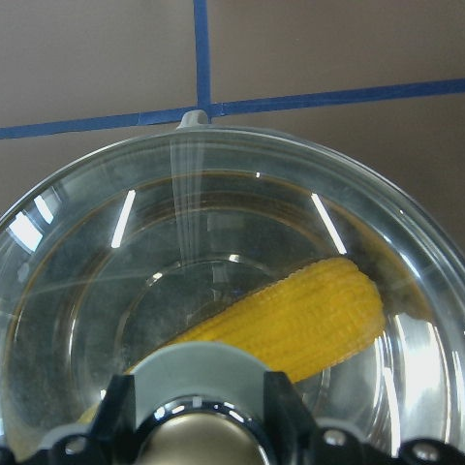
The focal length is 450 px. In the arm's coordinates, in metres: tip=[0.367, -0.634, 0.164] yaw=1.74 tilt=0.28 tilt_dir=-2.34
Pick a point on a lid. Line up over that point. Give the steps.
Lid: pixel (144, 236)
Going straight down, the gripper lands at: (197, 397)
Offset right in the image ≈ -0.040 m
Offset up in the image ≈ 0.070 m
Image right, in the arm's axes = (cos(yaw), sin(yaw)) = (cos(1.74), sin(1.74)) = (-0.168, 0.986)
Image up, in the arm's axes = (-sin(yaw), cos(yaw)) = (-0.986, -0.168)
Move = offset right × image right + offset up × image up = -0.040 × (-0.168, 0.986) + 0.070 × (-0.986, -0.168) = (-0.062, -0.051) m
New position = tip + move = (0.367, -0.634) + (-0.062, -0.051) = (0.305, -0.685) m
Distance to move = √((-0.062)² + (-0.051)²) = 0.080 m
Already lined up (within 0.02 m)? 0.080 ≥ 0.02, so no
